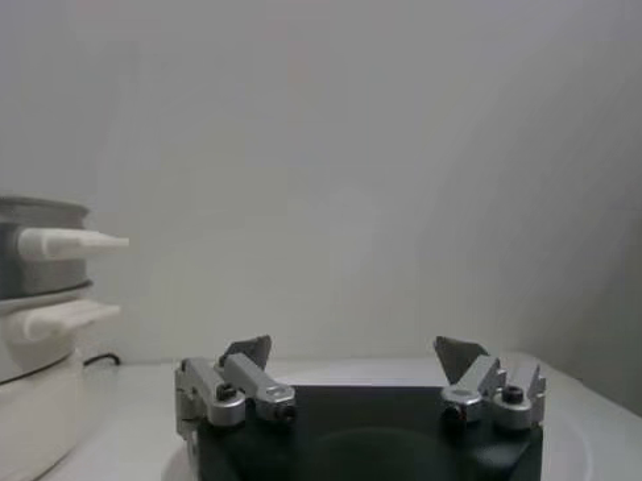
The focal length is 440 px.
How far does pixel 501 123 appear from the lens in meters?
0.68

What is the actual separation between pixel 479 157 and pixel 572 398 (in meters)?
0.37

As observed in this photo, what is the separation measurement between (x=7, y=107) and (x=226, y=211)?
1.196ft

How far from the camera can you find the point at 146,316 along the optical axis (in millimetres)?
685

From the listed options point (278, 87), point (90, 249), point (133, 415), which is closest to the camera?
point (90, 249)

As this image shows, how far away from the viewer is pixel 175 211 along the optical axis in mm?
681

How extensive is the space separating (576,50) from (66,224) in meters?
0.74

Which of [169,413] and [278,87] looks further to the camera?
[278,87]

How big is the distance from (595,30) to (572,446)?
64.2 centimetres

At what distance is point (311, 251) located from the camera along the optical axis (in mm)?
683

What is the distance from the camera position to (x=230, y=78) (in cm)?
67.4

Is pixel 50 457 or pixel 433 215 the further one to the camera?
pixel 433 215

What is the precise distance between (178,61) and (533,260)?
0.63 metres

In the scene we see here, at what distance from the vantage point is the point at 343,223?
68.2 centimetres

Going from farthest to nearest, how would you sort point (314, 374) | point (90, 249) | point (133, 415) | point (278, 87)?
point (278, 87) → point (314, 374) → point (133, 415) → point (90, 249)

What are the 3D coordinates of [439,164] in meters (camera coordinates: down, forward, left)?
(-0.119, 0.680, -0.186)

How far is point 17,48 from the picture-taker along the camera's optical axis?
2.203 ft

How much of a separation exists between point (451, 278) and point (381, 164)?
21.2 centimetres

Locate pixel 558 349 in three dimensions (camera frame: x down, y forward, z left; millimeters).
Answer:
(177, 691, -385)

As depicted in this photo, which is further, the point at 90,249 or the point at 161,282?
the point at 161,282

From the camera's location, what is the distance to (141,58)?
2.207 ft

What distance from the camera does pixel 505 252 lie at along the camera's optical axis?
2.248 feet

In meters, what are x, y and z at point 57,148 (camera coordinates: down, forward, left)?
(-0.141, 0.678, 0.402)
